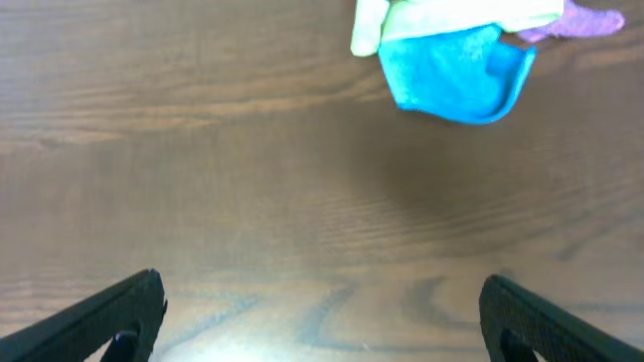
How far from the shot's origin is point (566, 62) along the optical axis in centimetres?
32.3

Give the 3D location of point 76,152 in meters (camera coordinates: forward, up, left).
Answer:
(0.349, 0.029, 0.261)

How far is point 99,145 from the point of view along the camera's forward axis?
13.73 inches

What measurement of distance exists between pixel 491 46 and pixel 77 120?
44.3cm

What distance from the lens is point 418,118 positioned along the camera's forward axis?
0.321 m

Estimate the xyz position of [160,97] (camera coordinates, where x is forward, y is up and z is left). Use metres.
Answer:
(0.360, 0.091, 0.176)

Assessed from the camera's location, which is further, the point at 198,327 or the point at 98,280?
the point at 98,280

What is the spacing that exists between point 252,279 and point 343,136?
15.9cm

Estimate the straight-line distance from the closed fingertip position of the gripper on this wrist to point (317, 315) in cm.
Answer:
19.7

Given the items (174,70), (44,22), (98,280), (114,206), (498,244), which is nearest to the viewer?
(498,244)

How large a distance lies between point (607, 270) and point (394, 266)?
170 mm

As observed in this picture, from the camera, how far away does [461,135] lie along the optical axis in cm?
31.1

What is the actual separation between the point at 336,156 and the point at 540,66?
225 mm

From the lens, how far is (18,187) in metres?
0.342

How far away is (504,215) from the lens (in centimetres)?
28.5

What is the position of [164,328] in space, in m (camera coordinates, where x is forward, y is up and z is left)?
(0.284, -0.131, 0.136)

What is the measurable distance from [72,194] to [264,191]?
0.202 m

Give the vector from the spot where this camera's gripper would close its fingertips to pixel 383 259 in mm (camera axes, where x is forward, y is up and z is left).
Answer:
(189, -35, -57)

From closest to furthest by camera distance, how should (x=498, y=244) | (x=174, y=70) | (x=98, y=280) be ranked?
(x=498, y=244), (x=98, y=280), (x=174, y=70)

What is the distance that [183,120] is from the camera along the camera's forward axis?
13.70 inches

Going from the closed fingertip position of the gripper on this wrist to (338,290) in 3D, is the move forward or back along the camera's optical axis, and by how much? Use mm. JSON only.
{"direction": "forward", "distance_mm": 185}

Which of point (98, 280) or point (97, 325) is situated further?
point (98, 280)

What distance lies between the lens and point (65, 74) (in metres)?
0.382

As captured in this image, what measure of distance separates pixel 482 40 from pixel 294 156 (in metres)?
0.212

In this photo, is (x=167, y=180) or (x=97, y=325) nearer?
(x=97, y=325)

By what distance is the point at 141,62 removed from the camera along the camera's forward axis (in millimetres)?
376

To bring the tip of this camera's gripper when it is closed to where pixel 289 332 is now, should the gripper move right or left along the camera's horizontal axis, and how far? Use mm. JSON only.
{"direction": "left", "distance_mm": 25}
